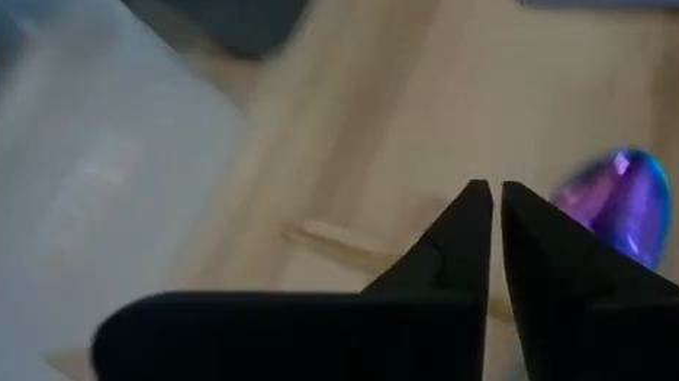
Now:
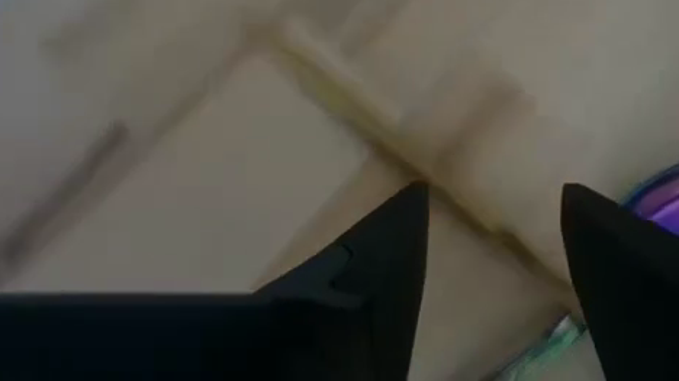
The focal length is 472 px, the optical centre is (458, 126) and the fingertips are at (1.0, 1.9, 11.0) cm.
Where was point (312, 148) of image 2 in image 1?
[338, 288]
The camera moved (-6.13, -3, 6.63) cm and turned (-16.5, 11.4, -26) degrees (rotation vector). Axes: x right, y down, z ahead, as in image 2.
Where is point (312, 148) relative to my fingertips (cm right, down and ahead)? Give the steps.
Match in image 1: (338, 288)
Lens distortion: small
With the camera's turn undone = (338, 288) rotated by (16.5, -11.4, 26) degrees = (208, 65)
Shift in x = 208 - 312 = -104 px
Pixels from centre = 208 - 458 = -250 px
Depth = (focal length · move right - pixels from centre · move ahead) / shift = (472 · (-6.13) - (-250) · 6.63) / (-104) = (-2893.36 - (-1657.5)) / (-104) = -1235.86 / (-104) = 11.9 cm
Right of the camera = (x - centre x) · depth / focal length = (312 - 458) · 11.9 / 472 = -3.7 cm
Down from the camera = (y - centre y) · depth / focal length = (148 - 126) · 11.9 / 472 = 0.6 cm
From the fingertips = (right, down, depth) - fingertips = (-3.7, 0.6, 11.9) - (1.0, 1.9, 11.0) = (-4.7, -1.3, 0.9) cm
Between the fingers? maybe
